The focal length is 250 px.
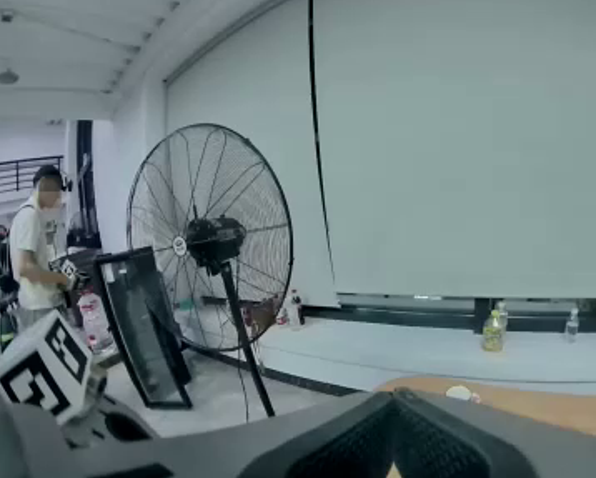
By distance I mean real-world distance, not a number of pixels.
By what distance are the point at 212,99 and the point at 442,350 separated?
2.393m

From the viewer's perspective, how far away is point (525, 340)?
81.0 cm

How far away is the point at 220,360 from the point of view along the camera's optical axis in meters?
2.152

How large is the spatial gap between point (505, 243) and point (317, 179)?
3.433 ft

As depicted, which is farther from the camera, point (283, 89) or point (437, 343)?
point (283, 89)

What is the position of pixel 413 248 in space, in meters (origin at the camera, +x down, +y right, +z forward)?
(0.041, 0.550, 1.131)

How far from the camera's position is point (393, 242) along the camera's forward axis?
1.195 m

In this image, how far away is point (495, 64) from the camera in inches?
31.13

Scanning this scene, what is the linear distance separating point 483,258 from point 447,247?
182 mm

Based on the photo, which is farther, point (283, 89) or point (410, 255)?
point (283, 89)

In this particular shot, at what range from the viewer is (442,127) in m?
0.985

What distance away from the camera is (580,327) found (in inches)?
26.77

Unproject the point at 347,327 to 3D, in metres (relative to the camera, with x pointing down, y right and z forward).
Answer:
(0.543, 0.281, 1.483)

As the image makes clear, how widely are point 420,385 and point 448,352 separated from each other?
0.356 m

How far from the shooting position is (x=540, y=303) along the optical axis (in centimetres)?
91.0

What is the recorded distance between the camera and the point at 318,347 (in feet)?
4.514
